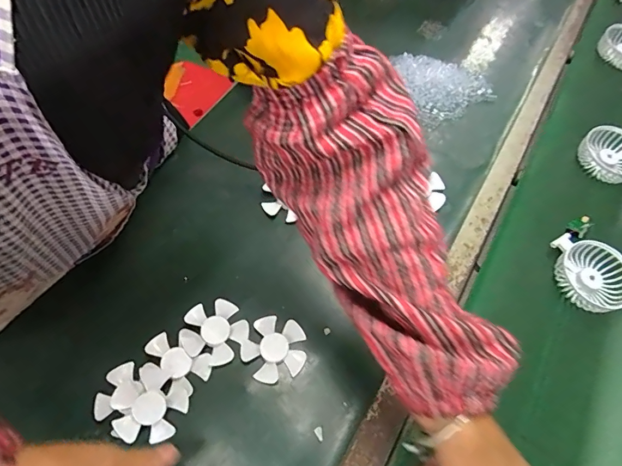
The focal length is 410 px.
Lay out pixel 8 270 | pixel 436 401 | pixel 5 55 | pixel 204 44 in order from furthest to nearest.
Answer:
pixel 8 270 → pixel 436 401 → pixel 204 44 → pixel 5 55

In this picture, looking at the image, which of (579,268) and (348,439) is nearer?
(348,439)

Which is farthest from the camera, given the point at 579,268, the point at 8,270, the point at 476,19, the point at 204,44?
the point at 476,19

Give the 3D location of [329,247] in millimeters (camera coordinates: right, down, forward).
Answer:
(14, 11, 298)

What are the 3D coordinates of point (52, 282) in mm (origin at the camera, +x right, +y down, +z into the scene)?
(-279, 54, 443)

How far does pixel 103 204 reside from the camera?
33.2cm

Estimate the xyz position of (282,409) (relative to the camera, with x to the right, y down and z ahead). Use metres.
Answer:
(-0.030, 0.186, 0.432)

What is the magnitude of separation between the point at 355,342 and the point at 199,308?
18.4 cm

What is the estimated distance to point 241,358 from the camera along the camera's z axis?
0.448 metres

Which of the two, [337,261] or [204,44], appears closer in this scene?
[204,44]

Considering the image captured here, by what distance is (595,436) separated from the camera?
436 mm

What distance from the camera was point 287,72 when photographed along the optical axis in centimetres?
23.6

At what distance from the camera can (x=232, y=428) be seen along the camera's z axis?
426 millimetres

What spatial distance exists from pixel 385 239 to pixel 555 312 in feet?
1.134

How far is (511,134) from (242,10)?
0.518 metres

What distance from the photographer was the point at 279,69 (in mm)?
236

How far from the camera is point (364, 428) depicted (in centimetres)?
42.5

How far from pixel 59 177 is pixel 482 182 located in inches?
19.48

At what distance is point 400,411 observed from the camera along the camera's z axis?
43.2 cm

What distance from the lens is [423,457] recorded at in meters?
0.350

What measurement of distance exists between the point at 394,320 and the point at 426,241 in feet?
0.210

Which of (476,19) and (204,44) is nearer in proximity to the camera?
(204,44)

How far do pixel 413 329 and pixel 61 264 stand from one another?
35.5cm
